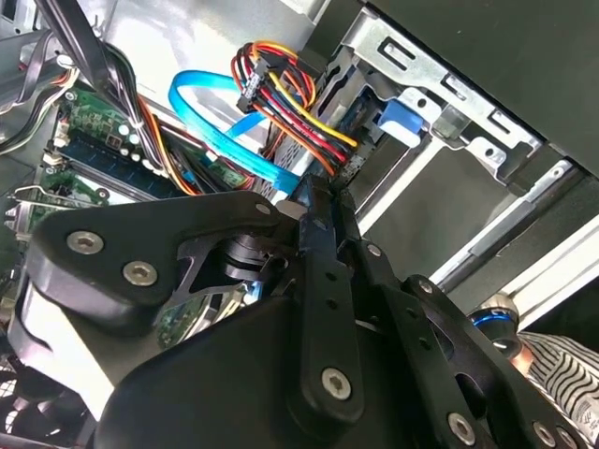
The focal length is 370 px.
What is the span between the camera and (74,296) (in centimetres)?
6.5

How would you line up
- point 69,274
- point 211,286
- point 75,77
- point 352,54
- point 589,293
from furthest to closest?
point 589,293
point 75,77
point 352,54
point 211,286
point 69,274

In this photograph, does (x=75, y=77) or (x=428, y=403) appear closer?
(x=428, y=403)

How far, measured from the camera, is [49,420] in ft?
0.98

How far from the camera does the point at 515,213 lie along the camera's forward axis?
0.496 ft

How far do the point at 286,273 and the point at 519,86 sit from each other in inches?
3.73

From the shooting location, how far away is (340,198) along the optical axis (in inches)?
5.95

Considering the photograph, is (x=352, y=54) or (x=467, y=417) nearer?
(x=467, y=417)

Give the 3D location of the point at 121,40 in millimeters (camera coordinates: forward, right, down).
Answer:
(269, -129, -133)

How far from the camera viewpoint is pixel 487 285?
0.17 metres

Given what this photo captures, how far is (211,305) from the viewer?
0.31 metres

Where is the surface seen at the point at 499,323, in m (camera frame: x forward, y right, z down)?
(0.393, 0.215, 0.107)

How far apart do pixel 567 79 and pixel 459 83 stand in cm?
3.3

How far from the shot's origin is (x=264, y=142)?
1.012ft

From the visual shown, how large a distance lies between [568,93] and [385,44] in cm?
6.2

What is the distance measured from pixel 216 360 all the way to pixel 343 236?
0.07m

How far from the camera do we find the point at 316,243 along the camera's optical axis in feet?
0.35

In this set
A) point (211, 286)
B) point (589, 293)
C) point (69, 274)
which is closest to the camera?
point (69, 274)

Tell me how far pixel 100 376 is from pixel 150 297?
0.049ft

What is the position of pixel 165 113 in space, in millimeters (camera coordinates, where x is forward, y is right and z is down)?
(290, -104, -86)

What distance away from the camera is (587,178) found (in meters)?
0.14

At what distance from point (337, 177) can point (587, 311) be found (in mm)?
728
